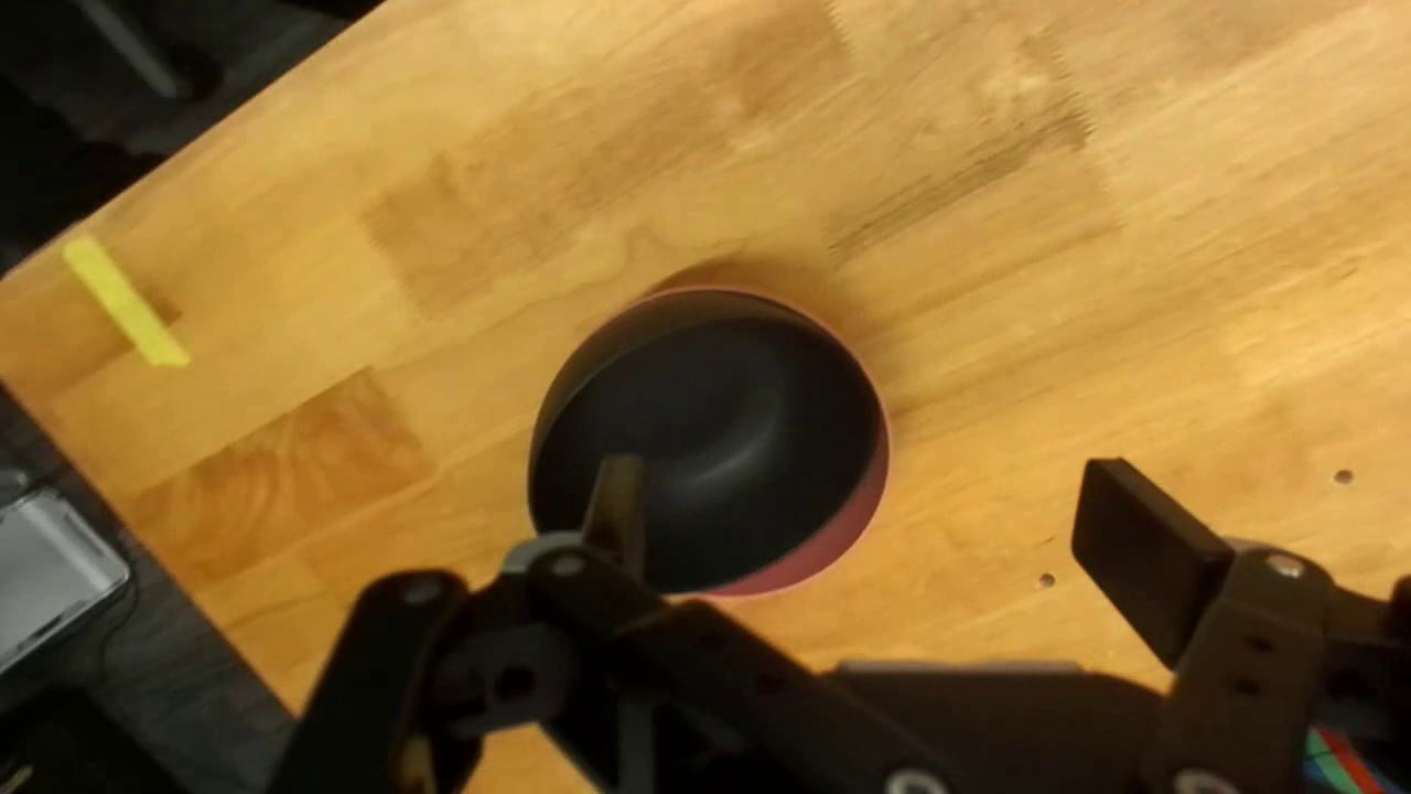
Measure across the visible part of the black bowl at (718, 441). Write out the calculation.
Real span ≈ 18.1 cm
Opposite edges: (563, 367), (867, 523)
Apparent span = sqrt((867 - 563)^2 + (523 - 367)^2) = 342 px
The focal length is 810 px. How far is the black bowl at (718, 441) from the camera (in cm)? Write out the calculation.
Depth = focal length * real span / apparent span = 810 * 18.1 / 342 = 42.9 cm
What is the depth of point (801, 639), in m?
0.515
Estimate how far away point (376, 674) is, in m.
0.092
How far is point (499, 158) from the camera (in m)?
0.424
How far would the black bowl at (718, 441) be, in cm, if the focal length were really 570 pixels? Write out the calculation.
Depth = focal length * real span / apparent span = 570 * 18.1 / 342 = 30.2 cm
